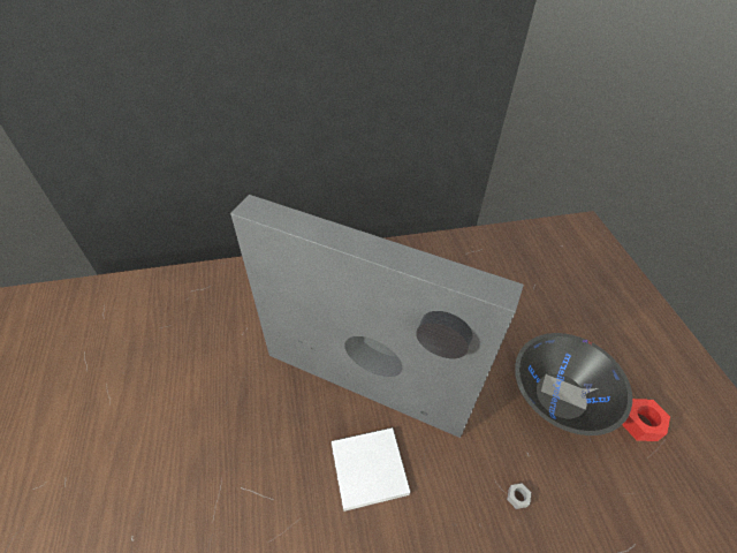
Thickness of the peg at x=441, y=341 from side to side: 36 millimetres
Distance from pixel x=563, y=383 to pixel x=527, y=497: 119 millimetres
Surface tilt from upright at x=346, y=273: 0 deg
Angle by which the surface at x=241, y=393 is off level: 0 deg
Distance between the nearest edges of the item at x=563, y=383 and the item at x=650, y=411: 15 millimetres
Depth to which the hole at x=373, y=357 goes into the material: 22 millimetres
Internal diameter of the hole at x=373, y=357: 52 millimetres
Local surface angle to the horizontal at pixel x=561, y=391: 0 deg
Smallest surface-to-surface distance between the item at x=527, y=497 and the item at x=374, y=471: 80 millimetres
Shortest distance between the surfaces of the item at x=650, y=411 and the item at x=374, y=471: 208 millimetres
